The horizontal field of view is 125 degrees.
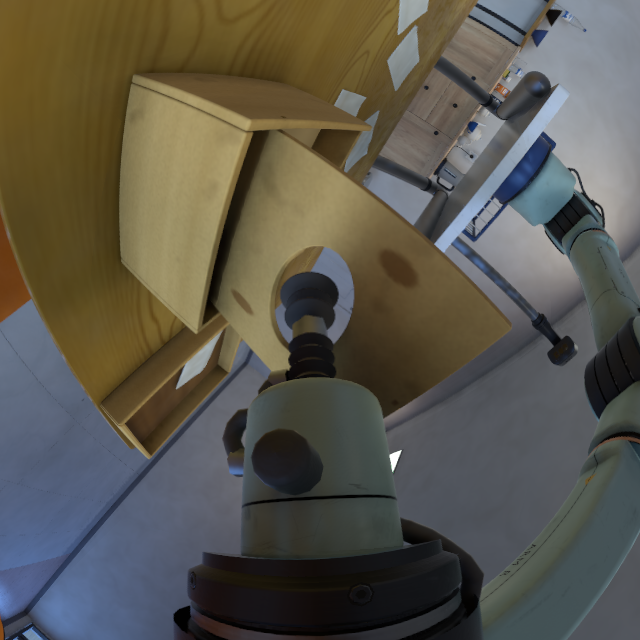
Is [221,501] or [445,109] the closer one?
[445,109]

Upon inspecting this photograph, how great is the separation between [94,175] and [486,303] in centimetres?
17.1

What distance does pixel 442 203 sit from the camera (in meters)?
0.845

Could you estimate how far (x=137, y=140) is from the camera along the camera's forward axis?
0.096 meters

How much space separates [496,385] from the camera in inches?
107.07

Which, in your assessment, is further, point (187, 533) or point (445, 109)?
point (187, 533)

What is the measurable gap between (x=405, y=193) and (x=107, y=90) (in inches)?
107.99

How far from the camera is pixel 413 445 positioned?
347.6 cm

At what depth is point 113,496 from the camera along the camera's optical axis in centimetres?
276.6

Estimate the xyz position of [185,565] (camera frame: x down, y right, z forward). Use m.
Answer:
(3.519, -1.928, 2.853)

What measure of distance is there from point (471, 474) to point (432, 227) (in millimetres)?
2434

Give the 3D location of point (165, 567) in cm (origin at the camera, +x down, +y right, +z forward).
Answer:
(351.7, -219.5, 270.4)

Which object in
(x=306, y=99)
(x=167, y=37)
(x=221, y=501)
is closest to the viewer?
(x=167, y=37)

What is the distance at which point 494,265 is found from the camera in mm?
2393

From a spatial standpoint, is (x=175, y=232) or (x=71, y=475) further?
(x=71, y=475)

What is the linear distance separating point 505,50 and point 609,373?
2.258 meters

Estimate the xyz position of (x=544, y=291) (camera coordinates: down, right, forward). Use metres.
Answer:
(-0.274, 2.156, 2.241)

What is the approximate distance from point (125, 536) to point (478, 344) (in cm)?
494.4

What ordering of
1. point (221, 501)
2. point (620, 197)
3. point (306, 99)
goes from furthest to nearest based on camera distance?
point (221, 501)
point (620, 197)
point (306, 99)

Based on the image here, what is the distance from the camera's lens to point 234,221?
0.125 meters

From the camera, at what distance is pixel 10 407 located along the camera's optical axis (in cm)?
73.4

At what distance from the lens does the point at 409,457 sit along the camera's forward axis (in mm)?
3337

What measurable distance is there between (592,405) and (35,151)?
430 millimetres
